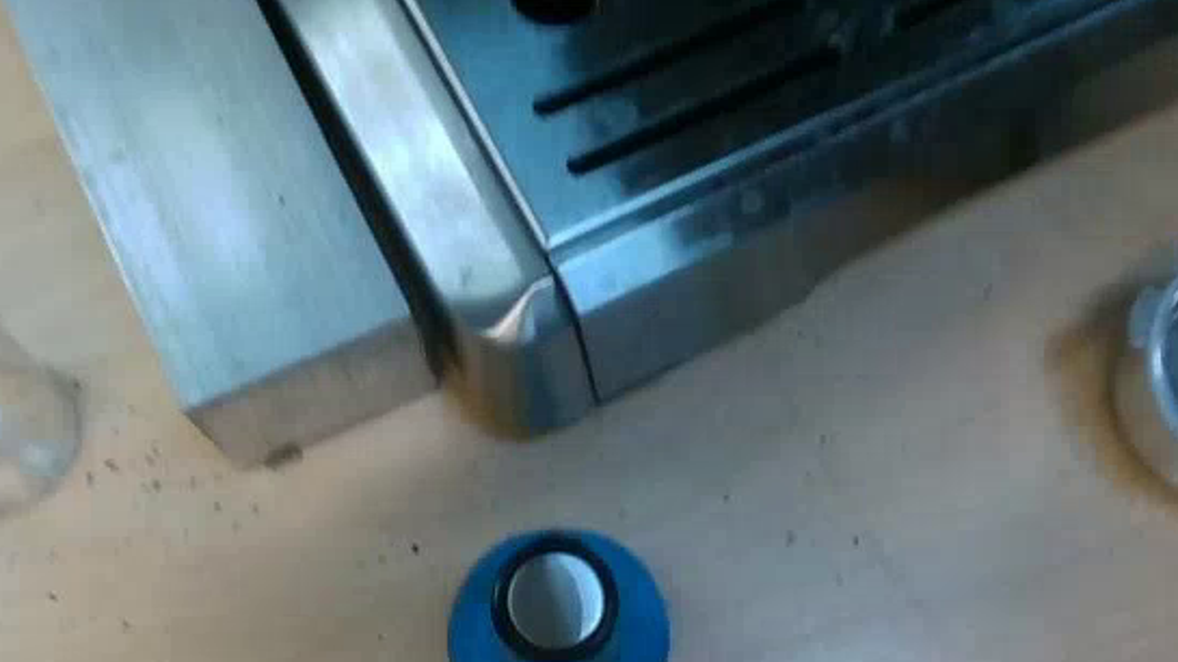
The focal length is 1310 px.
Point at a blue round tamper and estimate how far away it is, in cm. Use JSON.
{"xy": [558, 617], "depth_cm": 24.0}
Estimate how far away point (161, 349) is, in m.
0.27
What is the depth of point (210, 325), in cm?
27.2
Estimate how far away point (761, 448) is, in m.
0.32
